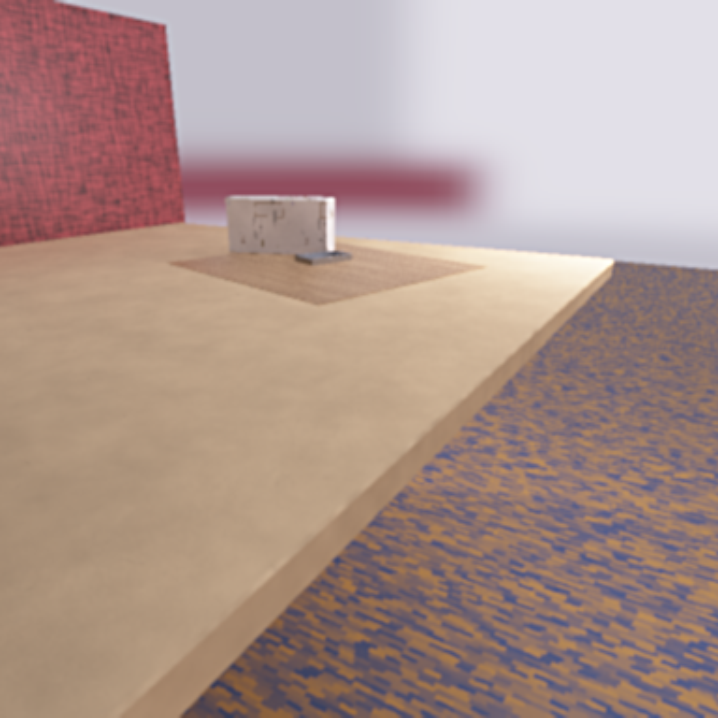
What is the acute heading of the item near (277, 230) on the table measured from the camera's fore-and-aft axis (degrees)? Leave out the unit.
77
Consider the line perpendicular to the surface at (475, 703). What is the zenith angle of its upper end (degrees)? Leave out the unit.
0
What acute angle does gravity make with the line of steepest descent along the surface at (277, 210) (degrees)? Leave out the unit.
0
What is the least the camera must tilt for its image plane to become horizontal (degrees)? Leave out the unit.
70
